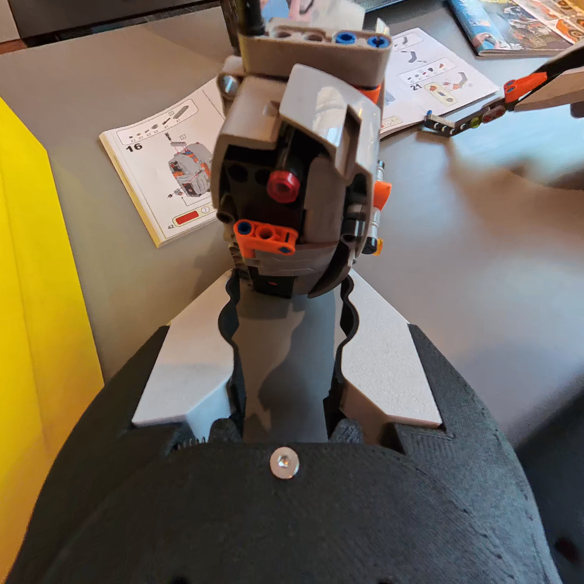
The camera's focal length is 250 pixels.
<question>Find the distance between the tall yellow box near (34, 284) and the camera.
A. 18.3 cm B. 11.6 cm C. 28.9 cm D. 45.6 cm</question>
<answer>B.</answer>
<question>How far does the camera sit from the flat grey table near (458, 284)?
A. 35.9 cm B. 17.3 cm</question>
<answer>B.</answer>
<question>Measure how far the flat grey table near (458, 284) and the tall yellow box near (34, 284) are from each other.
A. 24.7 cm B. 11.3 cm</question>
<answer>A.</answer>
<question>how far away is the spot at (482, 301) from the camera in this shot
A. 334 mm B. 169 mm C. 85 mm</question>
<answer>B.</answer>
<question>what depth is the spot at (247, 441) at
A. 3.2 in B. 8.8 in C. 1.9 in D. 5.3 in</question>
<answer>D.</answer>
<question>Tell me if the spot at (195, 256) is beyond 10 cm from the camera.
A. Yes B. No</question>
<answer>A.</answer>
